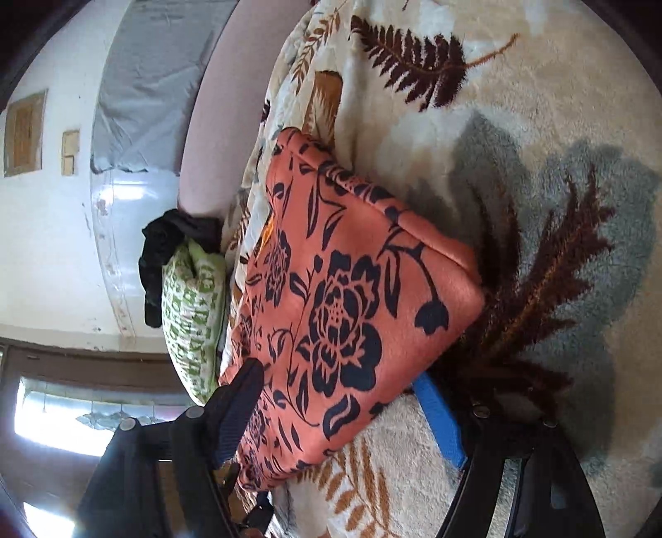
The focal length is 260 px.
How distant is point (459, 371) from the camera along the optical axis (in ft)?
0.312

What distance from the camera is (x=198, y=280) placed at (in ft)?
1.731

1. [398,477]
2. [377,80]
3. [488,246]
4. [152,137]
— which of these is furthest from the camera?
[152,137]

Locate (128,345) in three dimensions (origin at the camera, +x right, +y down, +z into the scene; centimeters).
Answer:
(-115.0, 29.5, 103.6)

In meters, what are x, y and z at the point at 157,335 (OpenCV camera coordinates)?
(-1.003, 0.243, 1.155)

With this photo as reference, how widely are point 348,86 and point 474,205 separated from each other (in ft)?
0.525

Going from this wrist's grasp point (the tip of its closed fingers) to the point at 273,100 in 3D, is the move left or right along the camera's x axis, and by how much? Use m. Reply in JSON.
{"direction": "left", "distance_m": 0.116}

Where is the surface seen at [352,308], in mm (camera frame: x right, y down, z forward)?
(7, 7, 109)

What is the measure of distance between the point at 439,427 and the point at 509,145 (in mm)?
114

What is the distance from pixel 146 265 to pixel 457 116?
0.832m

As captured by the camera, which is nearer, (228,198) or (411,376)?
(411,376)

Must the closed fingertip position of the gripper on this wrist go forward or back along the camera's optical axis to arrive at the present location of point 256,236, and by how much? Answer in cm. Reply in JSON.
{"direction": "forward", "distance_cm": 26.7}

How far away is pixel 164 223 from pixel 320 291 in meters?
0.655

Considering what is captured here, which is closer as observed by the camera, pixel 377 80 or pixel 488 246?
pixel 488 246

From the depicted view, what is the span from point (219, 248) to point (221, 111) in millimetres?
334

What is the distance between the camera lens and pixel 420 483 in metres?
0.098

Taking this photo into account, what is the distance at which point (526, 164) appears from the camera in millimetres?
67

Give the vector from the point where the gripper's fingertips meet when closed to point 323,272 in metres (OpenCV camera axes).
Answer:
(-0.008, -0.047, 0.002)

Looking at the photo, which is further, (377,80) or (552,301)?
(377,80)

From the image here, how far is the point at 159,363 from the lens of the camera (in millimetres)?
1096

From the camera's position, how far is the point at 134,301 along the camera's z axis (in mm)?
942

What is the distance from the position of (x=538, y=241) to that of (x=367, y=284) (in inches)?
2.74

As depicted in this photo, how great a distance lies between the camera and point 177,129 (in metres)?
0.456

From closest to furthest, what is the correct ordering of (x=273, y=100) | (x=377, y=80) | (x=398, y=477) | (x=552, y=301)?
(x=552, y=301)
(x=398, y=477)
(x=377, y=80)
(x=273, y=100)

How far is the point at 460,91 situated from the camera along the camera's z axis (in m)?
0.086

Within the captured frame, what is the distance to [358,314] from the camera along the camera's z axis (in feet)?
0.346

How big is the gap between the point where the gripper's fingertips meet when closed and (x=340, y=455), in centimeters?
9.7
